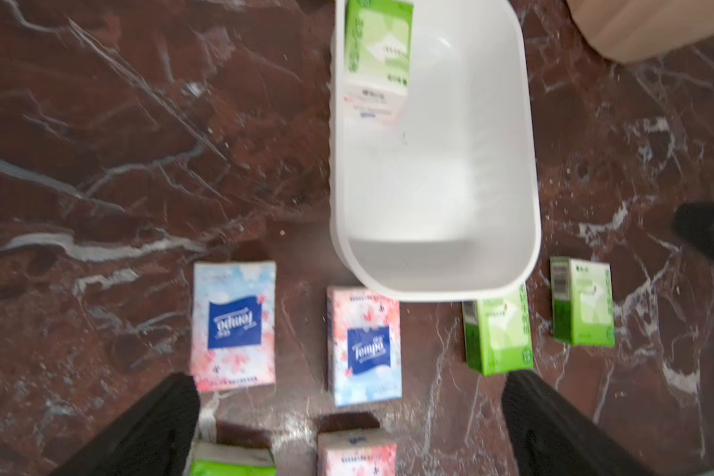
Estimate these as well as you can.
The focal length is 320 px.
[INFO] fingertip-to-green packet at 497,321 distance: 21.5cm
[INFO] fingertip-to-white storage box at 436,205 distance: 22.2cm
